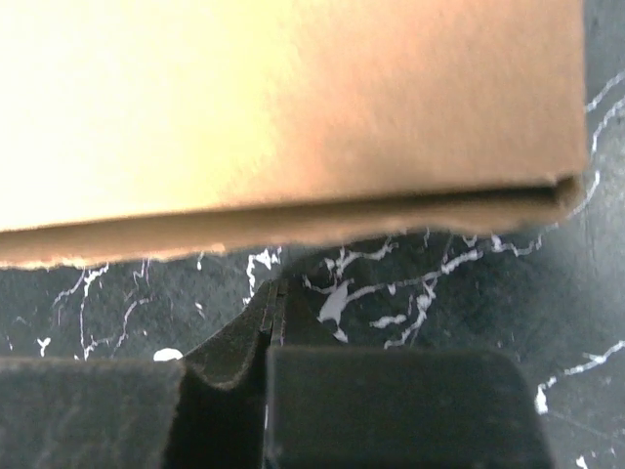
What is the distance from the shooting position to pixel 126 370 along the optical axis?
0.105 ft

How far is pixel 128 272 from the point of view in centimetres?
19.0

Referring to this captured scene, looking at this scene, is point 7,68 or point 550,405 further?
point 550,405

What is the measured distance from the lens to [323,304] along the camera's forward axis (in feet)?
0.49

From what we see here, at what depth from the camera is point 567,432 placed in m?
0.12

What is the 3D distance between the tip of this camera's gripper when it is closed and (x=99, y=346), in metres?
0.12

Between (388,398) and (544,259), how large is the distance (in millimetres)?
103

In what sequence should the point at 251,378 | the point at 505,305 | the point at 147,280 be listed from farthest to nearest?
the point at 147,280
the point at 505,305
the point at 251,378

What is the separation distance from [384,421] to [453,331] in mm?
110

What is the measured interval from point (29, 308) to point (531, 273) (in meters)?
0.25

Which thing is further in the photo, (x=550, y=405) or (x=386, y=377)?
(x=550, y=405)

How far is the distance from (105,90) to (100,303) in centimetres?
14.3

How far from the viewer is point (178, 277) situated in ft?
0.58

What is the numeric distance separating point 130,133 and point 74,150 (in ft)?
0.06

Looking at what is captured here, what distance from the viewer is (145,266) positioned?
0.18 m

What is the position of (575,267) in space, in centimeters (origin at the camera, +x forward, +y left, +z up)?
(11.4, -7.0, -0.9)

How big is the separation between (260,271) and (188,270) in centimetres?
3.5

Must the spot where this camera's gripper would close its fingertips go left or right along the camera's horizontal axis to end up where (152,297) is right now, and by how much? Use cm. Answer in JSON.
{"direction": "left", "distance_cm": 5.9}

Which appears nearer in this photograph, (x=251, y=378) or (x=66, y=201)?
(x=251, y=378)

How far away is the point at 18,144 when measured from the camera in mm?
102

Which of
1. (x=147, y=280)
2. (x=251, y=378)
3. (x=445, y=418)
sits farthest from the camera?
(x=147, y=280)

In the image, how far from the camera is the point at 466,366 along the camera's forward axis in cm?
3.3

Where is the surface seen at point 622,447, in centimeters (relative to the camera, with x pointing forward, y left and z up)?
(11.8, -8.6, -5.9)

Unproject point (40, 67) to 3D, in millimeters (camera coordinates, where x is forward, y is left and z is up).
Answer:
(96, 63, 39)

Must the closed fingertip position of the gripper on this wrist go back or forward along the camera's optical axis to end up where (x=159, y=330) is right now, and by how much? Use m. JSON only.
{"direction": "forward", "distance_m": 0.040}

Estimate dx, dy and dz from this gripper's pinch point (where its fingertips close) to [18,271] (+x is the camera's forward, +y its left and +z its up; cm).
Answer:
(8.0, 15.2, -0.1)

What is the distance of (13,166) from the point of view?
0.10 metres
